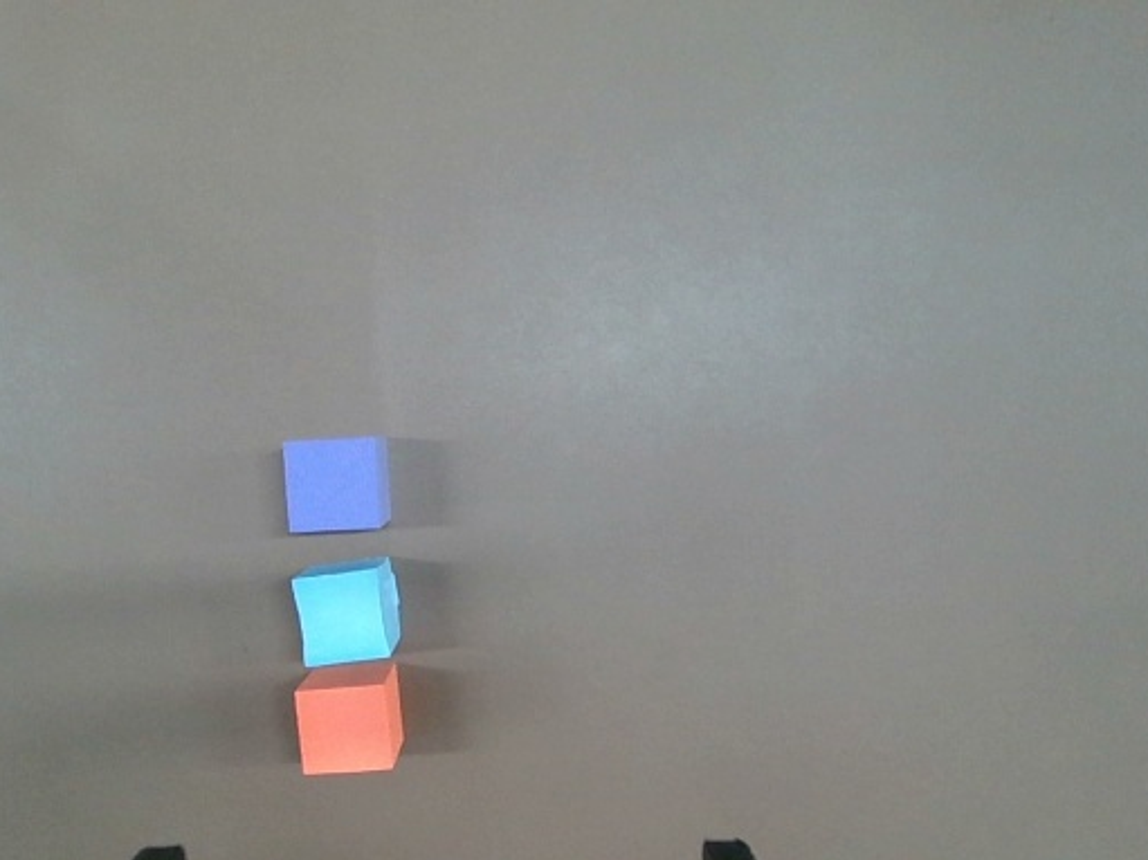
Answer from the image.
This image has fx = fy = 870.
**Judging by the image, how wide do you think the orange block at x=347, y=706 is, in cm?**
7.0

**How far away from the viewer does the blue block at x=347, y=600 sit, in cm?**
59.3

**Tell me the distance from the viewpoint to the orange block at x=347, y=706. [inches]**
23.2

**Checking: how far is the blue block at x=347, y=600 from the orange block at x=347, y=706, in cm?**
7.1

